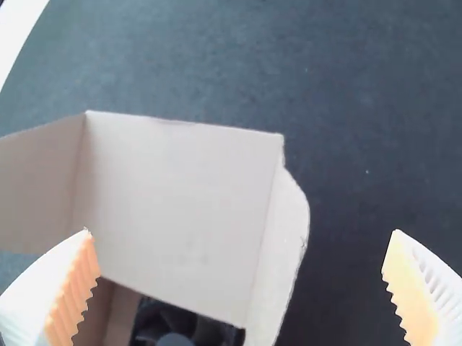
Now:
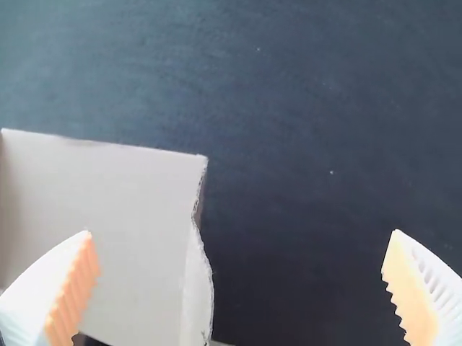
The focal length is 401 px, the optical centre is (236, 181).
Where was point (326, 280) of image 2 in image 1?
[361, 263]
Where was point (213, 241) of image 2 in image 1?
hidden
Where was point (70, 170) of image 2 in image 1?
[157, 145]
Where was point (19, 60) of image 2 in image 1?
[76, 64]
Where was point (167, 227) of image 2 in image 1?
[244, 191]
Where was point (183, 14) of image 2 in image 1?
[239, 35]
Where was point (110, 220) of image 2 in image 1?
[192, 187]
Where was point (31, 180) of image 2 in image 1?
[114, 154]
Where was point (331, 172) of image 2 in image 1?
[366, 171]
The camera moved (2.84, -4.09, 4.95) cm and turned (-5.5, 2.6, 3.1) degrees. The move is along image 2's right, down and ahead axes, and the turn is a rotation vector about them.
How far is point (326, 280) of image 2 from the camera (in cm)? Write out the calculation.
Match in image 1: (361, 263)
Lens distortion: too large to triangulate
Estimated depth ≈ 28.5 cm
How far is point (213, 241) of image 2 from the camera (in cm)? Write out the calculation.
Match in image 1: hidden, so can't triangulate
Estimated depth ≈ 31.5 cm
